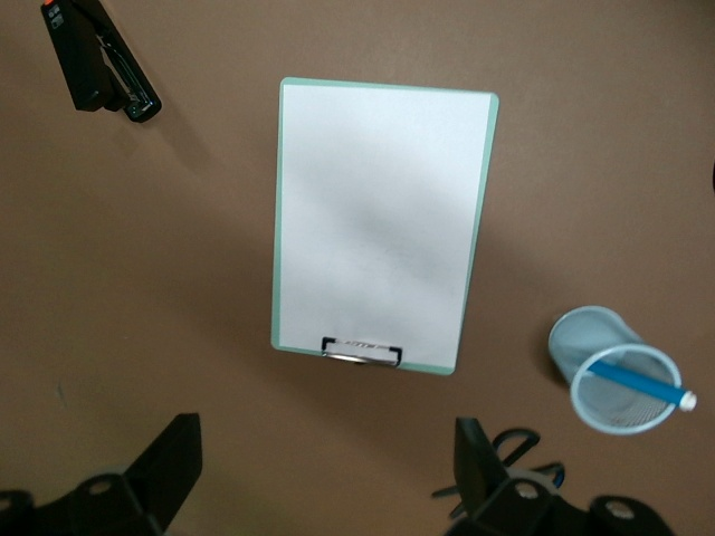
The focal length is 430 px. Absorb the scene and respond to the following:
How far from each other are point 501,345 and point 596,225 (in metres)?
0.162

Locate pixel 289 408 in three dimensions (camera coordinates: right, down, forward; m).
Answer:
(-0.090, 0.177, 0.552)

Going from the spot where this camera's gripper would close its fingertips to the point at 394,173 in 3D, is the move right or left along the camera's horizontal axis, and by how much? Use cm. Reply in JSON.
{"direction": "right", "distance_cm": 4.7}

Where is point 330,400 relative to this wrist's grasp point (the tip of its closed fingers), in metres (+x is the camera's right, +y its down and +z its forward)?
(-0.027, 0.103, 0.376)

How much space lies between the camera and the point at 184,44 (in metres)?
0.455

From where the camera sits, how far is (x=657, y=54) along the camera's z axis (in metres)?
0.393

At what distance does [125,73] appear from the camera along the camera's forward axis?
45.5 cm

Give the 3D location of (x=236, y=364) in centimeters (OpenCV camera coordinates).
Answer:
(-15.7, 12.0, 54.8)

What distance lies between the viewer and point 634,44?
393mm

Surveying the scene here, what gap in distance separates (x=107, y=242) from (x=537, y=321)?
519 mm

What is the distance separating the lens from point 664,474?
1.634 ft

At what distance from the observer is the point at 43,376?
60.2cm

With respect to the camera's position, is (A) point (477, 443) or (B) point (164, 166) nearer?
(A) point (477, 443)

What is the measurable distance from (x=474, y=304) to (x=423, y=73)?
24.8cm

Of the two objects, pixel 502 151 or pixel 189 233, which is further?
pixel 189 233

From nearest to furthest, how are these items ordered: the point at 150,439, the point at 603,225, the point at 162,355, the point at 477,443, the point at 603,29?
the point at 477,443, the point at 603,29, the point at 603,225, the point at 162,355, the point at 150,439

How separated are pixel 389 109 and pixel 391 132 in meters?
0.022

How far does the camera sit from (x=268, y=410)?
0.558 meters

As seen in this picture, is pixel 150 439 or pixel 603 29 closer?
pixel 603 29

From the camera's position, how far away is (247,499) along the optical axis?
1.974 ft

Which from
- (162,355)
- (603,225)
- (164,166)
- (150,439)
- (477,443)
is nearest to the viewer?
(477,443)

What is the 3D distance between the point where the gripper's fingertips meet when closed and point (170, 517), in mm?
60

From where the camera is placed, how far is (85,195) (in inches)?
20.44

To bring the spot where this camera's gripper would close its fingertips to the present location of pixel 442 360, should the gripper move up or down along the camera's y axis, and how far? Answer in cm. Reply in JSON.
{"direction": "down", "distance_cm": 4.4}

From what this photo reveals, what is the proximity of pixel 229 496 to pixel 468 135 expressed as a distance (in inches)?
22.35

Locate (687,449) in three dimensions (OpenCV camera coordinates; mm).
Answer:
(371, 204, 486)

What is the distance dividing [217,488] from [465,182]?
53.0cm
